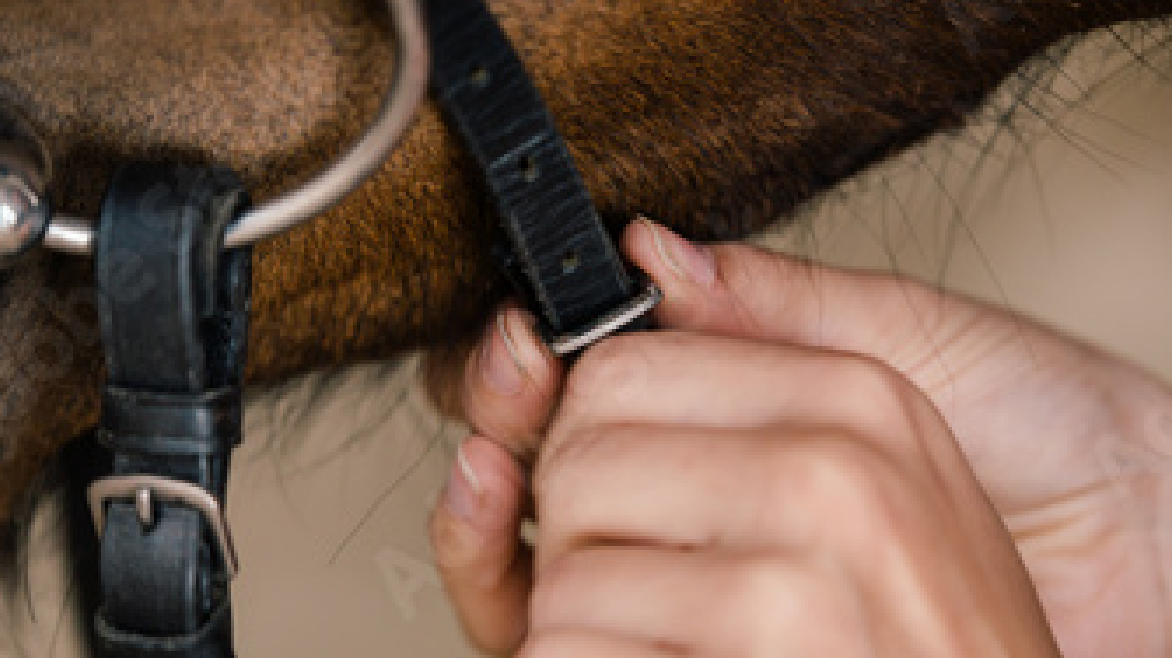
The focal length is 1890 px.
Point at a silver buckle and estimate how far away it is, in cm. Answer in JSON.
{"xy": [169, 495], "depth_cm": 26.9}
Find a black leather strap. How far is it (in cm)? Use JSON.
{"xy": [523, 162], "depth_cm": 27.0}
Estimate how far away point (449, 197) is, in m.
0.29
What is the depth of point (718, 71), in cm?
28.6
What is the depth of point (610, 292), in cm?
28.3
